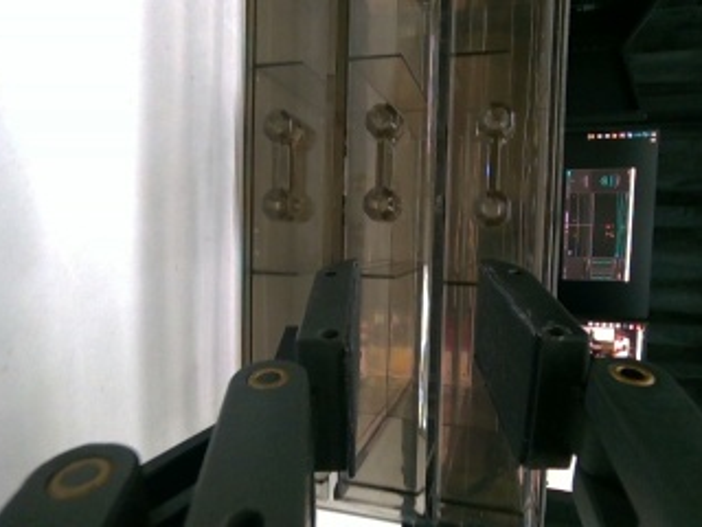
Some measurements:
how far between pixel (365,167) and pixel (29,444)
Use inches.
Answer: It comes to 4.4 inches.
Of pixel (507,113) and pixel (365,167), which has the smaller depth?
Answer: It's pixel (507,113).
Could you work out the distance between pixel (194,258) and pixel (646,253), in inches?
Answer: approx 56.3 inches
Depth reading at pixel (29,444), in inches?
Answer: About 4.0 inches from the camera.
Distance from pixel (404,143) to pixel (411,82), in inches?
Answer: Close to 0.8 inches.
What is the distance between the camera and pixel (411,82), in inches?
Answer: Approximately 5.8 inches.
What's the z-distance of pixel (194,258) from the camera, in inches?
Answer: 5.8 inches.
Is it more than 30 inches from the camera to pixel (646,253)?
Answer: yes
